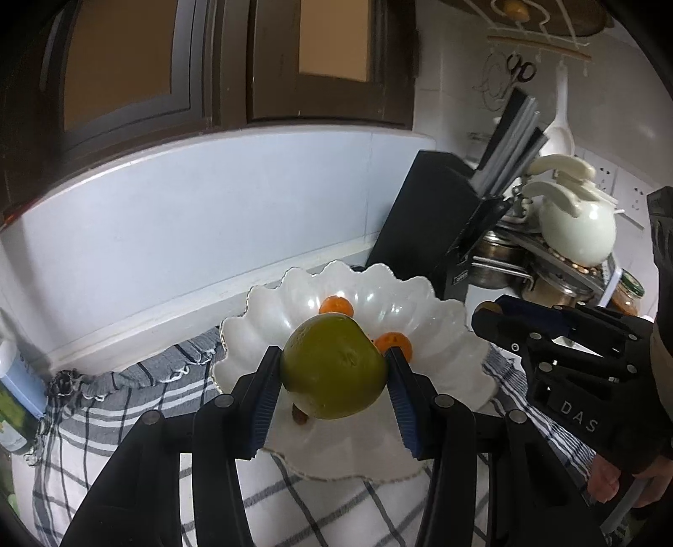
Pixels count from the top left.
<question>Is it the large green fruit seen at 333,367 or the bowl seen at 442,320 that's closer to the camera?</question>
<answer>The large green fruit</answer>
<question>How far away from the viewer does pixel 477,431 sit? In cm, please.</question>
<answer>6.1 cm</answer>
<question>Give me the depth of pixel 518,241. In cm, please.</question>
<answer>34.4 cm</answer>
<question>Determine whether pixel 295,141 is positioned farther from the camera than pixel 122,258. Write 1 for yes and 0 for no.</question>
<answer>1</answer>
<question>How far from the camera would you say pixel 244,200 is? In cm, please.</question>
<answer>29.8 cm</answer>
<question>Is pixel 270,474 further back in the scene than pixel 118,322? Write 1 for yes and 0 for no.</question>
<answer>0</answer>
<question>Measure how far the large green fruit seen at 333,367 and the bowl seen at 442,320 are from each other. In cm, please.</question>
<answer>25.0 cm</answer>
